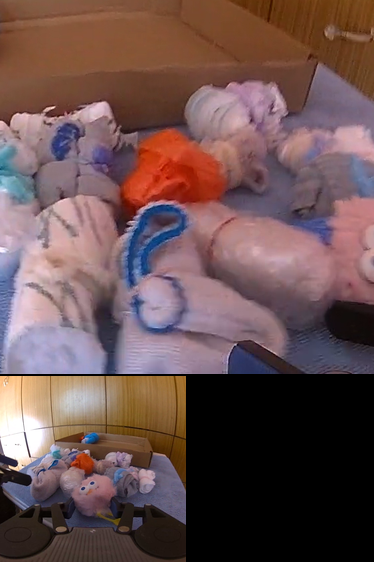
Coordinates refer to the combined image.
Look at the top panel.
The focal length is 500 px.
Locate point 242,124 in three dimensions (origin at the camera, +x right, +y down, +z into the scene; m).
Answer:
(0.035, -0.038, 0.303)

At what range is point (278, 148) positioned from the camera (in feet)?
1.081

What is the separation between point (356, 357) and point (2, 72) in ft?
1.055

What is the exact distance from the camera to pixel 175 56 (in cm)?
43.4

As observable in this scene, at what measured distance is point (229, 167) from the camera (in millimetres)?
288

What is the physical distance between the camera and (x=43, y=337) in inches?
6.54

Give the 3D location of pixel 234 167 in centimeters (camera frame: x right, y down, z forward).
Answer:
(2.8, -1.1, 29.0)

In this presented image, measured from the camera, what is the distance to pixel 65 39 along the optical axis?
43.0 cm

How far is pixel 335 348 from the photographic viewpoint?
21.7 cm

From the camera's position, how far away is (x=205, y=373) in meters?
0.165

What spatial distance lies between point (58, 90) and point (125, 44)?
17.1 cm

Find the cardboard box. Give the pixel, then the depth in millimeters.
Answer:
[72,89], 289 millimeters

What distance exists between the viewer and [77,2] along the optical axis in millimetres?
465
